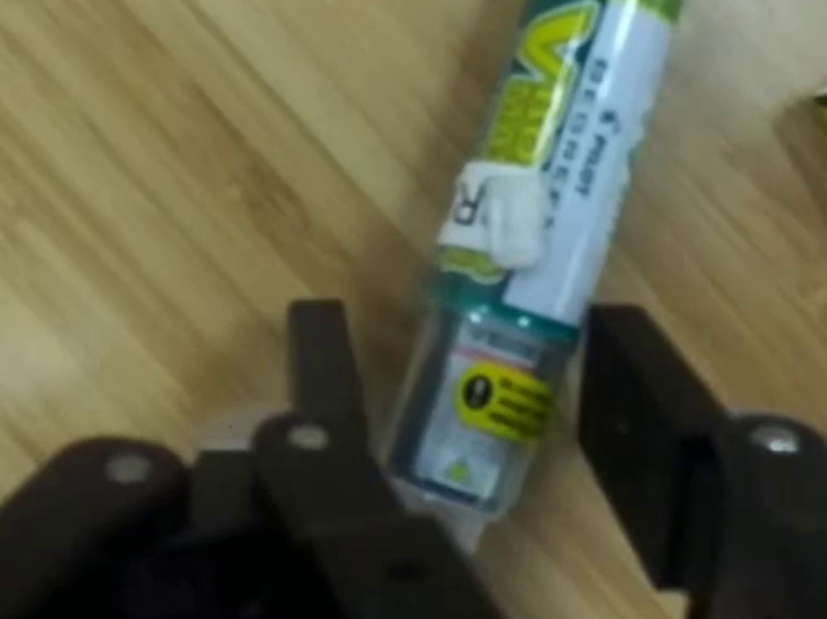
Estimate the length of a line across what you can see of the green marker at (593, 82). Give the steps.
Real span ~ 2.0 cm
Edge pixels: (510, 55), (653, 102)
Span in pixels = sqrt((653 - 510)**2 + (102 - 55)**2) = 151 px
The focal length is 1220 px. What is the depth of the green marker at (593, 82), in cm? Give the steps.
Depth = focal length * real span / span in pixels = 1220 * 2.0 / 151 = 16.2 cm
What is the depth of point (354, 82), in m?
0.179
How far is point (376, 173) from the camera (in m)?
0.179
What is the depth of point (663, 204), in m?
0.182
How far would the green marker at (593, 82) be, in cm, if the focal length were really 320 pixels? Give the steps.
Depth = focal length * real span / span in pixels = 320 * 2.0 / 151 = 4.2 cm
